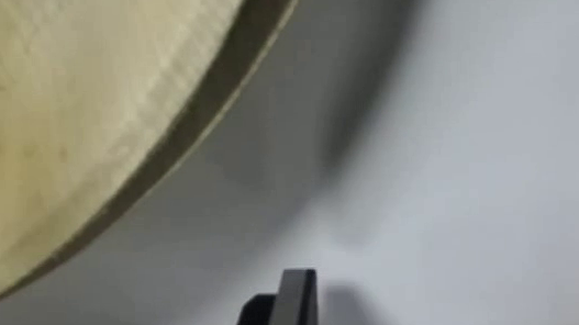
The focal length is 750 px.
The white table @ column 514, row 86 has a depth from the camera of 15.0 centimetres.
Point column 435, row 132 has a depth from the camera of 15.5 centimetres.
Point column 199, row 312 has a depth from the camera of 17.7 centimetres.
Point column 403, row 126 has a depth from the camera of 15.6 centimetres.
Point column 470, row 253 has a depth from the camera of 16.2 centimetres.
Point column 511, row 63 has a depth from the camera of 14.8 centimetres.
